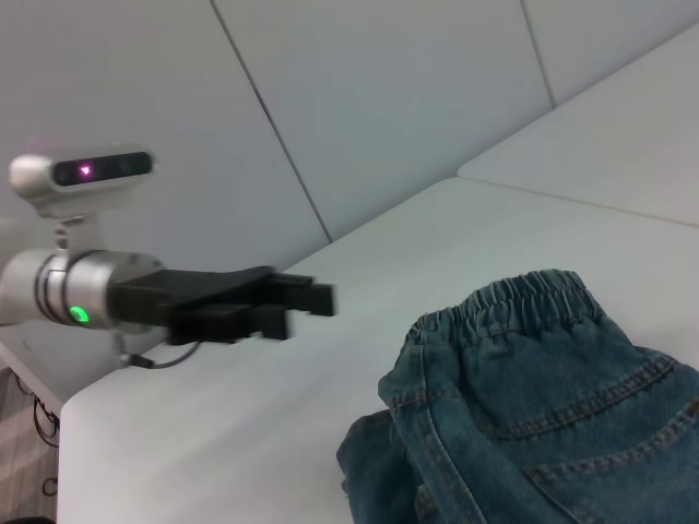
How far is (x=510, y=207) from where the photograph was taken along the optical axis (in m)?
0.755

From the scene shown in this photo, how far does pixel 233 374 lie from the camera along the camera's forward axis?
2.260ft

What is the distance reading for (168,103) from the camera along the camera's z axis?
0.790m

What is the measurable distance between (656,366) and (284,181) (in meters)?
0.569

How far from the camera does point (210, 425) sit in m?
0.622

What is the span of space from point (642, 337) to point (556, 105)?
60.3 centimetres

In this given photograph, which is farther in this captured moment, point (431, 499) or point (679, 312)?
point (679, 312)

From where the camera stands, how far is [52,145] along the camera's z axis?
755 mm

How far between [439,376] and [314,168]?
0.533 metres

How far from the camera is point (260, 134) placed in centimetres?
84.1

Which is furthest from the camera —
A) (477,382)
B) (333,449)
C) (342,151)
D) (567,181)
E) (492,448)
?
(342,151)

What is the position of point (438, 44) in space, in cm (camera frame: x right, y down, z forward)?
(11.1, -29.6, 89.5)

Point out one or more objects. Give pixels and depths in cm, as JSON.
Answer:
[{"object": "denim", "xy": [524, 416], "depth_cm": 39.6}]

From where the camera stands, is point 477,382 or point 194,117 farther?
point 194,117

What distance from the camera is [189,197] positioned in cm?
83.0

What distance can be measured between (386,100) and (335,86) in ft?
0.243

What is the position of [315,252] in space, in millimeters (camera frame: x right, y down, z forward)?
(-56, -15, 898)

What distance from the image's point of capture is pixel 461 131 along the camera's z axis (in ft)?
3.106
